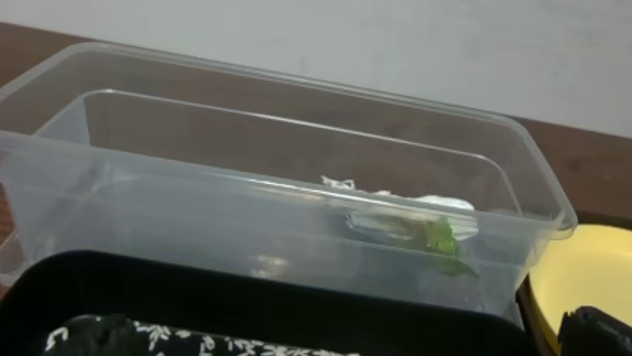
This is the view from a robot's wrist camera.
How distant is the plate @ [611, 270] from the gripper fingertips?
About 14.1 in
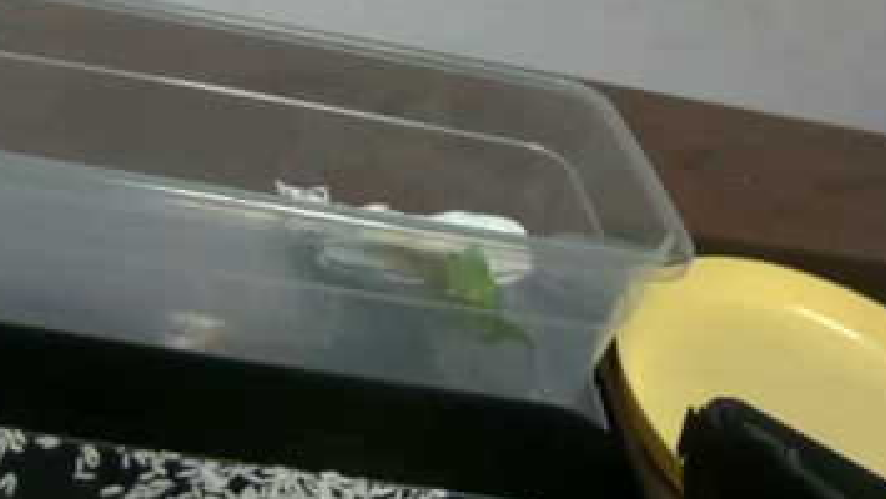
How distant is the plate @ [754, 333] from the gripper fingertips?
About 14.1 in
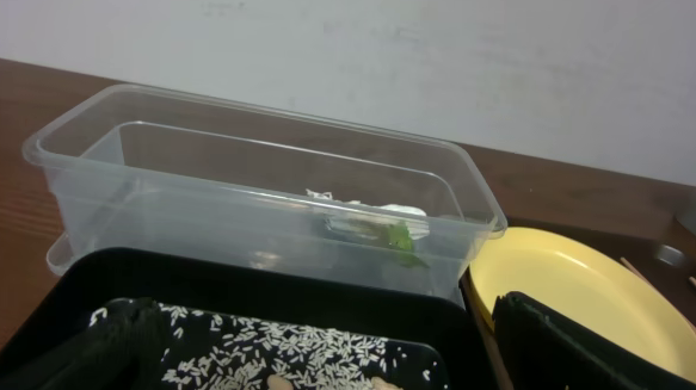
How distant is the plate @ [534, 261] from the gripper fingertips?
About 14.1 in
